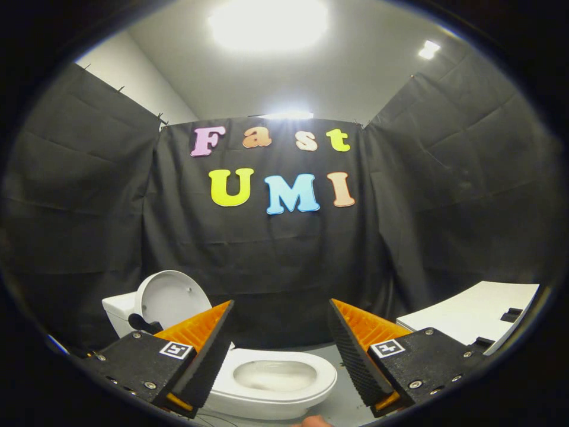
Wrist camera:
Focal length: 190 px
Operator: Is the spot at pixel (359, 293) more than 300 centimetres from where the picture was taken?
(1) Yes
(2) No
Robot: 2
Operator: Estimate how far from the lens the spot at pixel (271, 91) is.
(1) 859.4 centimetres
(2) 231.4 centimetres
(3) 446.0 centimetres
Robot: 2
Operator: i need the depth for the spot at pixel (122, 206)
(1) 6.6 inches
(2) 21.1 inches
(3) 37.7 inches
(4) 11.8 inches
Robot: 3
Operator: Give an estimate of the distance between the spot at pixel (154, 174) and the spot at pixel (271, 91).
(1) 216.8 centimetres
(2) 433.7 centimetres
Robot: 1
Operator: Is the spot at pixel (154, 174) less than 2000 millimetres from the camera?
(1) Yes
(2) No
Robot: 1
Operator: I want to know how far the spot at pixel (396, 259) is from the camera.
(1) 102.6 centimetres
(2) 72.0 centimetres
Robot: 1
